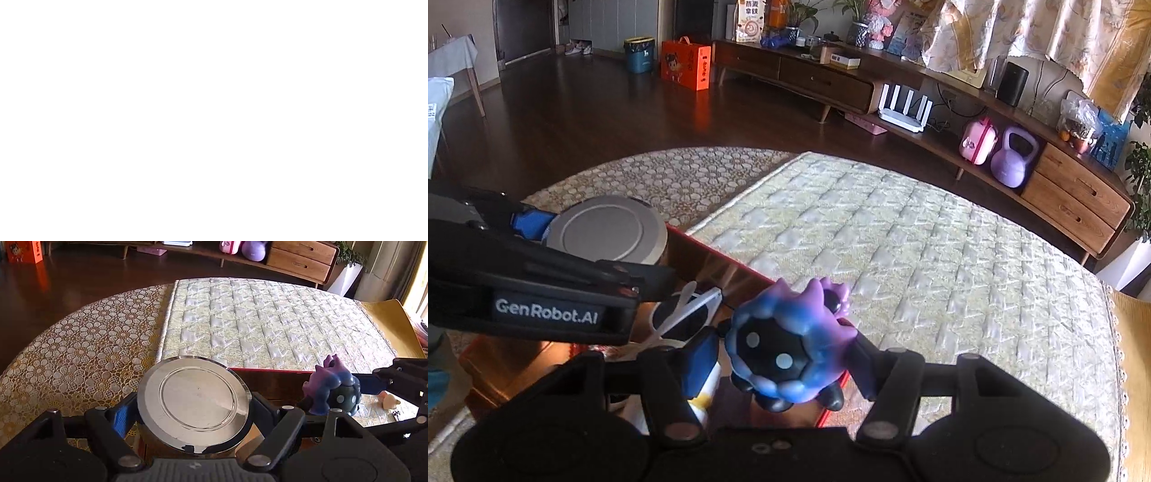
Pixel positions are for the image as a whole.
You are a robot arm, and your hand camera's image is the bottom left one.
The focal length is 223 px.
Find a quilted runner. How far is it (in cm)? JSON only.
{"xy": [256, 322], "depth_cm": 36.7}
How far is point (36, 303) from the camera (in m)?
1.16
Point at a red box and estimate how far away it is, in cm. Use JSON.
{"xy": [270, 372], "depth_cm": 20.3}
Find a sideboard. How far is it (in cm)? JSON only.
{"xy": [300, 243], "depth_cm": 133.9}
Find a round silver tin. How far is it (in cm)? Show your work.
Location: (193, 406)
Endpoints: (136, 396), (249, 413)
Size in pixels = √((249 − 136)² + (413 − 396)²) = 114 px
Actual size ≈ 6.6 cm
Depth = focal length × actual size / size in pixels = 223 × 6.6 / 114 = 12.9 cm
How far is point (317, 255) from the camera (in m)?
1.36
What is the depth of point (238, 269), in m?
1.67
